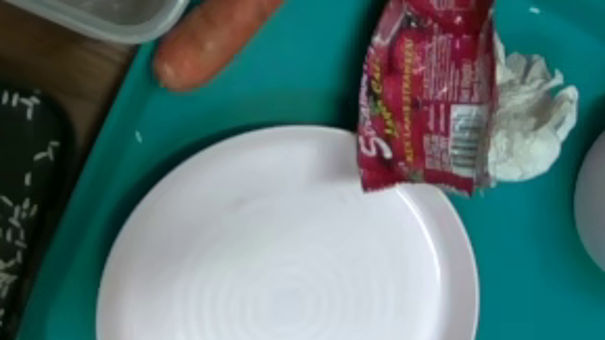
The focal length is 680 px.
Give me the depth of point column 347, row 130. Tell me briefly.
Somewhere near 34.1 cm.

How far does the camera sit from point column 86, row 201? Tell me briefly.
It's about 30.9 cm away.

Distance of point column 142, row 122 from the lens? Tell me briefly.
31.6 cm, roughly.

Based on this photo, what's the distance between point column 376, row 318 and point column 142, row 122? Tell me briefly.
~15.5 cm

Point column 530, row 301 or point column 113, row 197: which one is nearer the camera? Tell me briefly.
Looks like point column 113, row 197.

